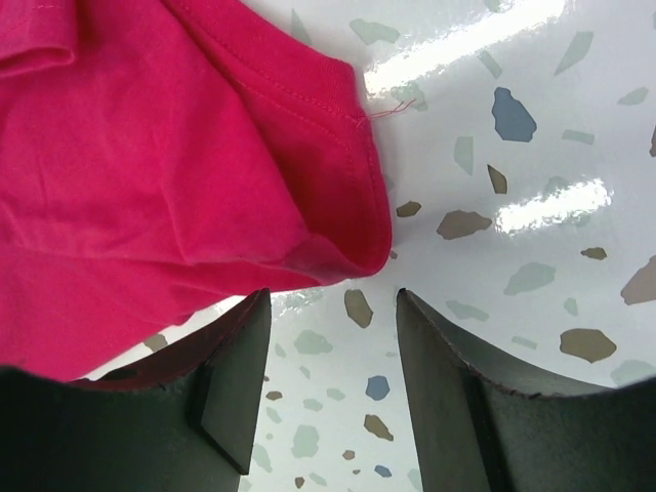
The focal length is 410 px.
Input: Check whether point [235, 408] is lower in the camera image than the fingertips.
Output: Yes
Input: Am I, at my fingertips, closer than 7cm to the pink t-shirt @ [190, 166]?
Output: No
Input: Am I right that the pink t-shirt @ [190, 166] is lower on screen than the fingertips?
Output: No
